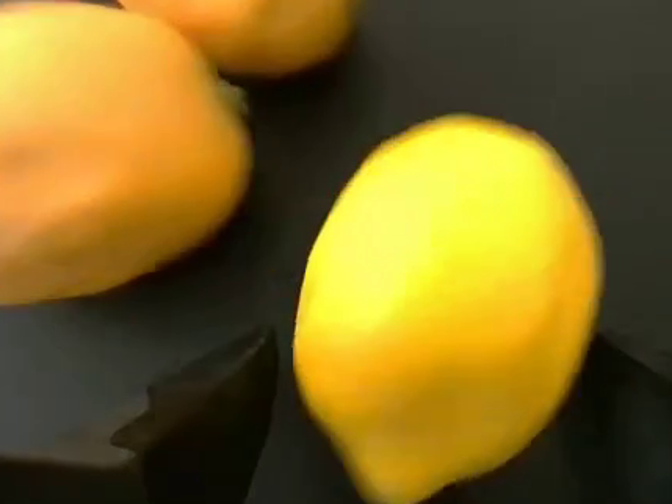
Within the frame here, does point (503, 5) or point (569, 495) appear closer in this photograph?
point (569, 495)

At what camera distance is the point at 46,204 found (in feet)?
0.297

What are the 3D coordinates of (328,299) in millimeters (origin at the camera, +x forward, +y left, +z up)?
(83, 1, -8)

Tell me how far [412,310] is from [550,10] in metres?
0.126

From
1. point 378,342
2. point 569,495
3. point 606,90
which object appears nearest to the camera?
point 378,342

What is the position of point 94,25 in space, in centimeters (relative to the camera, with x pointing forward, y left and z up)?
(9.7, 4.4, 4.1)

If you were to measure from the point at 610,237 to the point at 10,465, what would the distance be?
0.127 m

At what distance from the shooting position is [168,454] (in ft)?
0.212

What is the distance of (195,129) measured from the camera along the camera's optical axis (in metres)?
0.101

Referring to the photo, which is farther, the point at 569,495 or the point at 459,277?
the point at 569,495

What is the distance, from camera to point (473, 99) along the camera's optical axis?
0.142 metres

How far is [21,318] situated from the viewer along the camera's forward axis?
131 mm

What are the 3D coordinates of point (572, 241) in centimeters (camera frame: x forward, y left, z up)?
(8.5, -4.1, 0.2)

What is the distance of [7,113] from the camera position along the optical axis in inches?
3.47

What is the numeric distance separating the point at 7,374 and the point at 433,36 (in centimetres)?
14.5

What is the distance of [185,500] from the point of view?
69mm

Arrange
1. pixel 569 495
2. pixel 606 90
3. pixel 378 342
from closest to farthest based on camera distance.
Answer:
1. pixel 378 342
2. pixel 569 495
3. pixel 606 90

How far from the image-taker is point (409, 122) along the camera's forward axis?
141 mm

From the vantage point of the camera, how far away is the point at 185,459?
68 millimetres

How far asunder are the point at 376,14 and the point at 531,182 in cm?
9.7

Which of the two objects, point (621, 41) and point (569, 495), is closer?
point (569, 495)

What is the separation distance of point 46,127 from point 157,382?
0.153 feet

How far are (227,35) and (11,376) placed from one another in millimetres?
94
